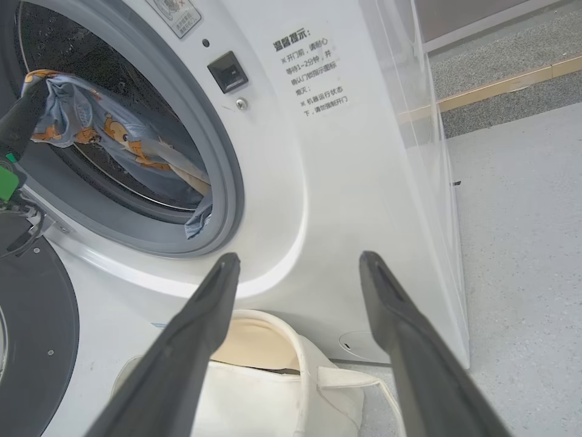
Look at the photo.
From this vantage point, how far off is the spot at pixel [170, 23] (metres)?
It's 0.193 m away.
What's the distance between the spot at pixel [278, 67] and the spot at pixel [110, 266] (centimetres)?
45.9 cm or so.
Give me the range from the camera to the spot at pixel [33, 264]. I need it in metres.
Around 0.421 m.
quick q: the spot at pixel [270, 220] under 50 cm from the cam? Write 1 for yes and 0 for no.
1
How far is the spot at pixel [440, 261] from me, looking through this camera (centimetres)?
Approximately 26.6 cm.
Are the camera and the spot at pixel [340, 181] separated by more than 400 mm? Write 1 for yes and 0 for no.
0
